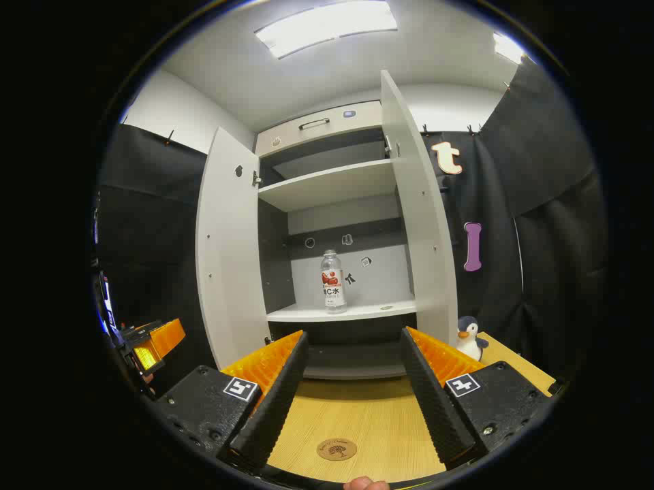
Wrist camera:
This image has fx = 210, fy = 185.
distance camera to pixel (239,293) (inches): 20.0
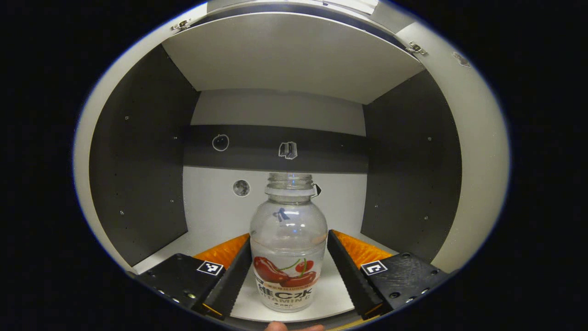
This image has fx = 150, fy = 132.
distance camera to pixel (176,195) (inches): 9.4
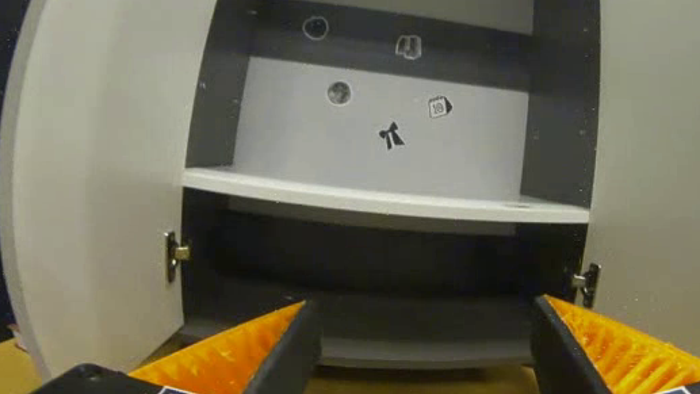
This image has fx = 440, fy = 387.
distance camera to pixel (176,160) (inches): 15.3
